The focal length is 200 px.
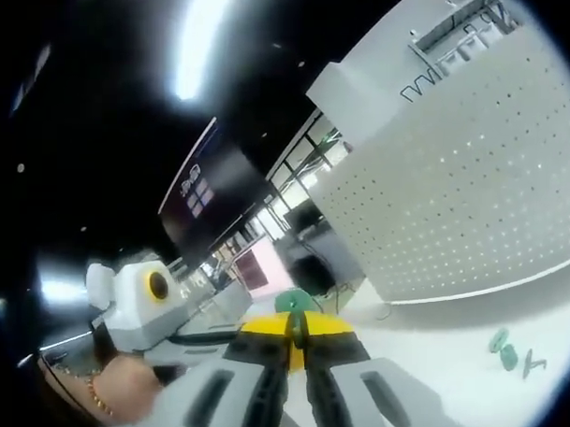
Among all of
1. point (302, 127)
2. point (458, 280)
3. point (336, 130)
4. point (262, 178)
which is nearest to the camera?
point (458, 280)

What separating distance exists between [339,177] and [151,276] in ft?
1.16

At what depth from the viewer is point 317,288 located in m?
2.66

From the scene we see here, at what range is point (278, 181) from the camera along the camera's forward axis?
5573 mm

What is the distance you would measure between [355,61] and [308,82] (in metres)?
0.83

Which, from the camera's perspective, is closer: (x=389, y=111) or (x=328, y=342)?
(x=328, y=342)

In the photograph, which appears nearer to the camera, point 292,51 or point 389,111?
point 292,51

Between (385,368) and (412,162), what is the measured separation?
0.30 metres

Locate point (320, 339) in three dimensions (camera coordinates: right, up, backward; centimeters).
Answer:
(1.4, -5.3, -7.0)

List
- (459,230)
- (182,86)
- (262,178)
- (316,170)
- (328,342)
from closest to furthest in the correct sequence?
(328,342)
(459,230)
(262,178)
(182,86)
(316,170)

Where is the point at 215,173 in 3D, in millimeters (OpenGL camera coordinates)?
(-239, 139, -647)

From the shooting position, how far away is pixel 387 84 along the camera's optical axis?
6.493ft

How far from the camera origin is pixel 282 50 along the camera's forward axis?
180.6cm

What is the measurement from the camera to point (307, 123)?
391.2 cm

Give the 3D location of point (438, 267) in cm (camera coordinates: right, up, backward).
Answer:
(29.7, -10.4, -28.9)

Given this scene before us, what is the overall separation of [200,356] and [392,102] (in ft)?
9.62

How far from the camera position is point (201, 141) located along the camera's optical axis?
644 millimetres

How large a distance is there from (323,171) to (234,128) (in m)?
2.23

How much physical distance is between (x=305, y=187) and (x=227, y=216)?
4272mm

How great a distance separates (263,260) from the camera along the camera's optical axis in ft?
2.51

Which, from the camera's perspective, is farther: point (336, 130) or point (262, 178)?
point (336, 130)

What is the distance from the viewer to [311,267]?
103.78 inches

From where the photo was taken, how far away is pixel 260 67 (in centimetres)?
194.8
